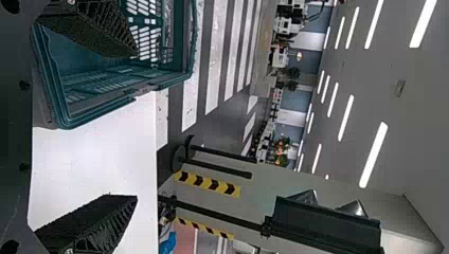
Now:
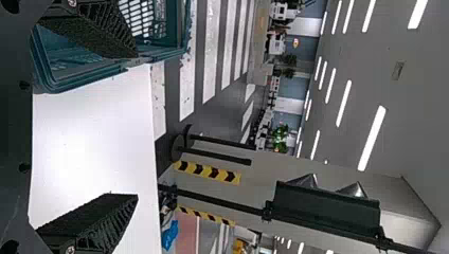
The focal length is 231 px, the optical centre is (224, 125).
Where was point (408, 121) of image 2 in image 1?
[410, 138]
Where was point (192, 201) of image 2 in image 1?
[191, 213]
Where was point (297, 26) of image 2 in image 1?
[300, 40]
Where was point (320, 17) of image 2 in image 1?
[323, 32]
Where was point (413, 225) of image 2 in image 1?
[415, 247]
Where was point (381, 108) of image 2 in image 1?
[383, 125]
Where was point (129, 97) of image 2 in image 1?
[134, 116]
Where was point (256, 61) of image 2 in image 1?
[259, 74]
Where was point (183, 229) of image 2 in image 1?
[181, 241]
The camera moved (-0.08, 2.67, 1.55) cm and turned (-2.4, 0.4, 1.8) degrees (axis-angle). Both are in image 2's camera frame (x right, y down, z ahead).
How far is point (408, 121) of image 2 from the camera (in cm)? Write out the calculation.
In image 1: (410, 138)
Lens distortion: small
Corrected for the turn = (410, 138) rotated by (2.4, -0.4, -1.8) degrees = (407, 122)
Parallax in x = 407 − 408 = -1 px, too small to triangulate
Depth ≈ 291.8 cm
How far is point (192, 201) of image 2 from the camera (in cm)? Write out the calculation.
In image 1: (191, 213)
Lens distortion: small
Corrected for the turn = (191, 213) rotated by (2.4, -0.4, -1.8) degrees = (192, 203)
Parallax in y = 203 − 201 = 2 px, too small to triangulate
Depth ≈ 283.5 cm
